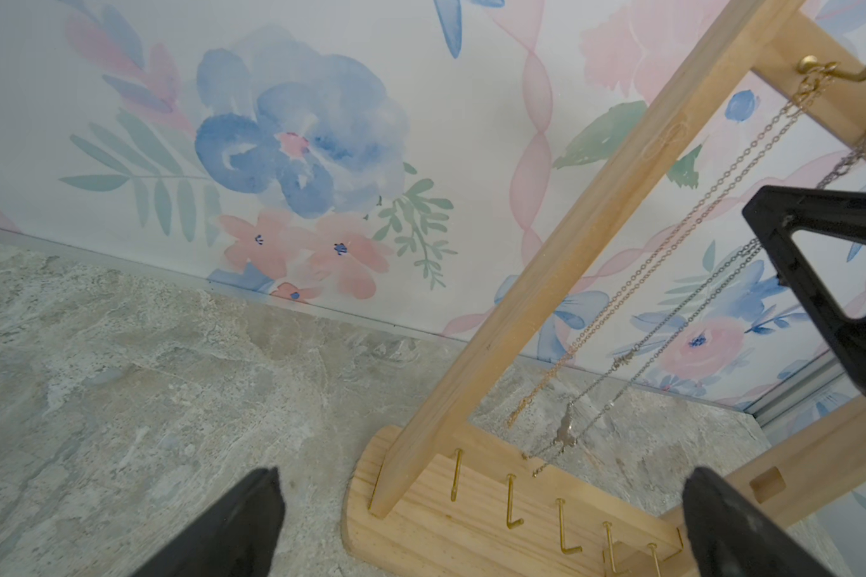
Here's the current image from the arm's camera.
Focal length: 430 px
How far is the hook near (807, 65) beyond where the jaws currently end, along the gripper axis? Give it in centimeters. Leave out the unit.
10.3
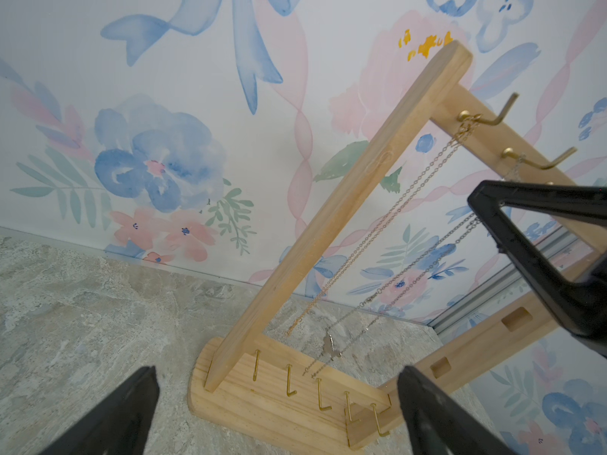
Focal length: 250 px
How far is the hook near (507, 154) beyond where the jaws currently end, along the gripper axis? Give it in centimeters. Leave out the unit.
10.3
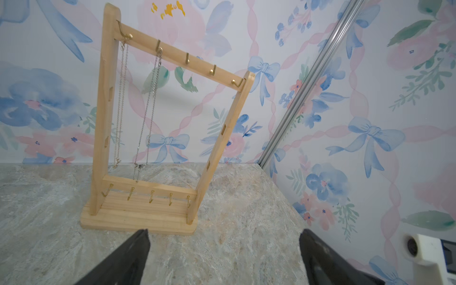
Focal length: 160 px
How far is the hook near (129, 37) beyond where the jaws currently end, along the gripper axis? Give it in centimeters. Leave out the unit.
19.4
